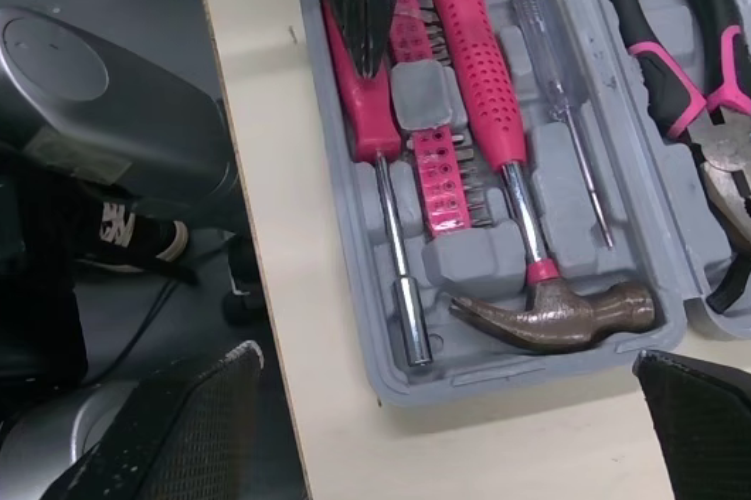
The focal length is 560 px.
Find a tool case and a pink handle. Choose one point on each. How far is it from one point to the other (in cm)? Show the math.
Tool case: pixel (672, 248), depth ≈ 21.0 cm
Pink handle: pixel (483, 78), depth ≈ 22.6 cm
Gap across the image ≈ 10.0 cm
Depth gap = 22.6 − 21.0 = 1.6 cm
Straight-line distance = √(gap across the image² + depth gap²) = √(10.0² + 1.6²) = 10.1 cm
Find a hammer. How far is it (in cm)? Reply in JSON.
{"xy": [561, 320], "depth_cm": 20.2}
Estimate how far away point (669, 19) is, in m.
0.25
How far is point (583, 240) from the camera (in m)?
0.21
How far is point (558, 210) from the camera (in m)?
0.22
